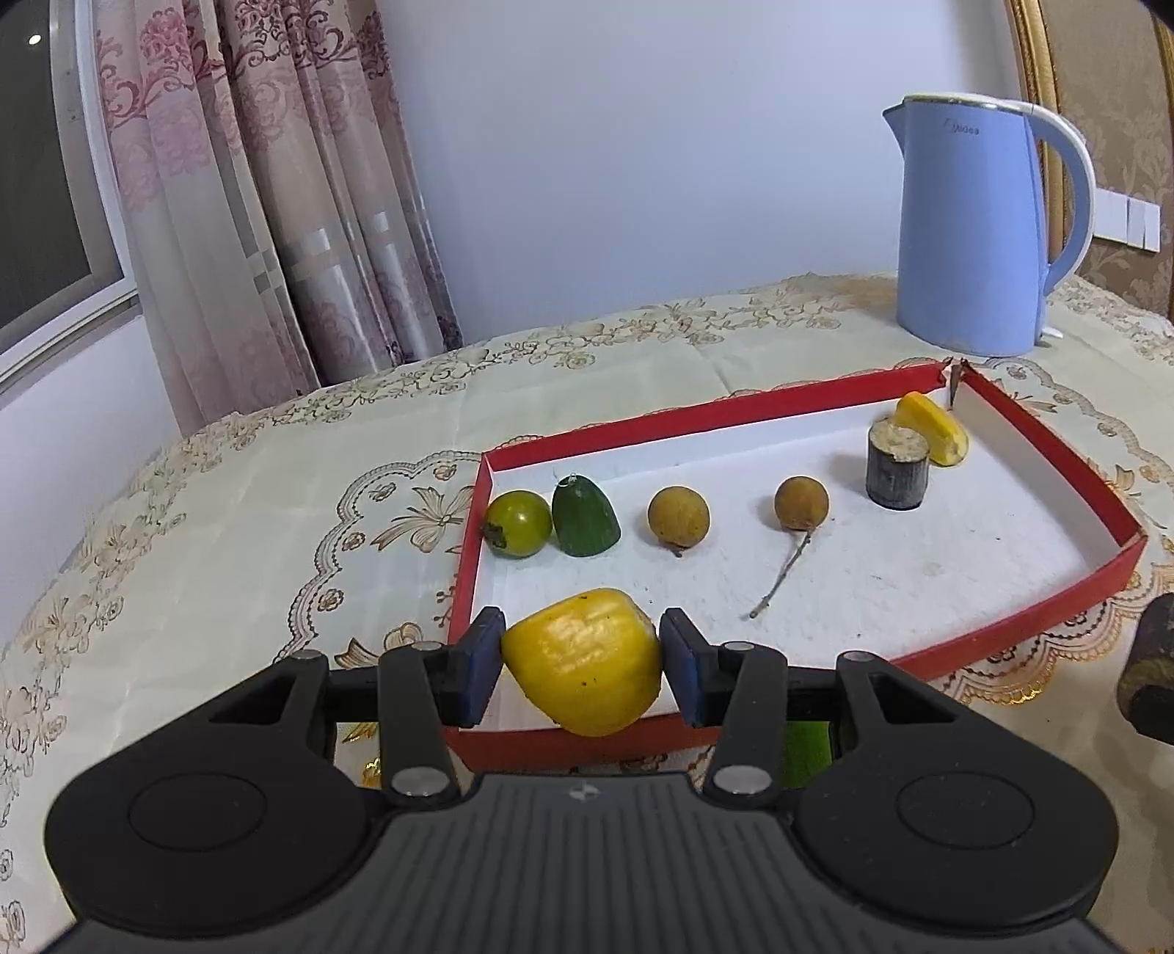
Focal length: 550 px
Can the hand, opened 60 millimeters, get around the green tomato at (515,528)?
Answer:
Yes.
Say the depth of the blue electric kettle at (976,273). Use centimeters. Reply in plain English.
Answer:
In camera coordinates, the blue electric kettle at (976,273) has a depth of 36 centimeters.
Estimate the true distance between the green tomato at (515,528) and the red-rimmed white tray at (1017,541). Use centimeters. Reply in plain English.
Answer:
The red-rimmed white tray at (1017,541) lies at a distance from the green tomato at (515,528) of about 26 centimeters.
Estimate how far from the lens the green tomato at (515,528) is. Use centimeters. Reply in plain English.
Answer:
The depth of the green tomato at (515,528) is 27 centimeters.
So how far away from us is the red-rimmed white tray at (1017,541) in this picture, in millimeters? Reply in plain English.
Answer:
The estimated depth of the red-rimmed white tray at (1017,541) from the camera is 215 millimeters.
